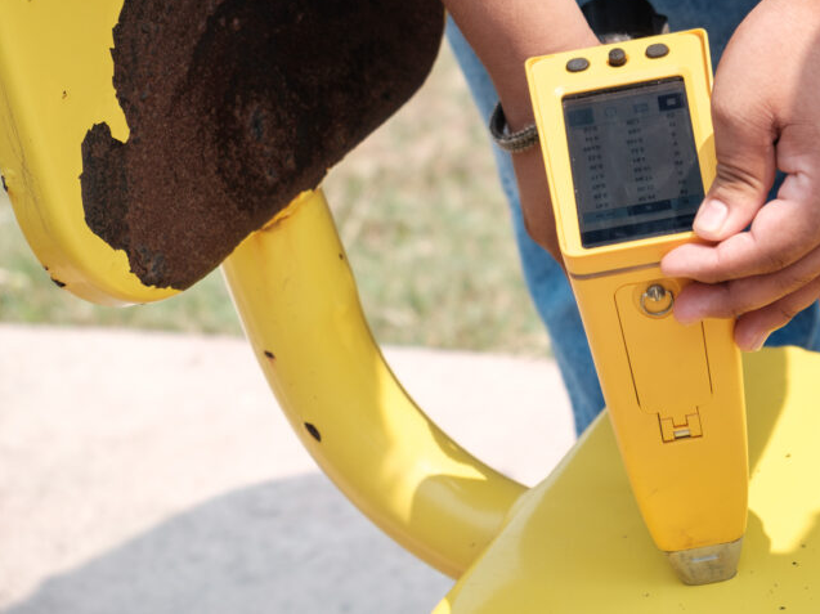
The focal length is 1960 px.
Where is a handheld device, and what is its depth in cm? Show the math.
Location: (623, 290)
Endpoints: (604, 45), (703, 582)
Span in pixels = sqrt((703 - 604)^2 + (582 - 45)^2) = 546 px
Real span: about 24.3 cm
Depth = focal length * real span / span in pixels = 1960 * 24.3 / 546 = 87.2 cm
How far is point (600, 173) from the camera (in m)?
0.862
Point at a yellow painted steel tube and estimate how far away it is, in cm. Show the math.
Location: (357, 394)
Endpoints: (255, 233), (467, 565)
Span in pixels = sqrt((467 - 255)^2 + (565 - 233)^2) = 394 px
Real span: about 21.3 cm
Depth = focal length * real span / span in pixels = 1960 * 21.3 / 394 = 106.0 cm
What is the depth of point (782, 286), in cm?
84.9
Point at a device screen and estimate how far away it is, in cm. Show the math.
Location: (632, 162)
Endpoints: (631, 84), (635, 238)
Span in pixels = sqrt((635 - 631)^2 + (238 - 84)^2) = 154 px
Real span: about 6.8 cm
Depth = focal length * real span / span in pixels = 1960 * 6.8 / 154 = 86.5 cm
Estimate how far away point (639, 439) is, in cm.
88.2
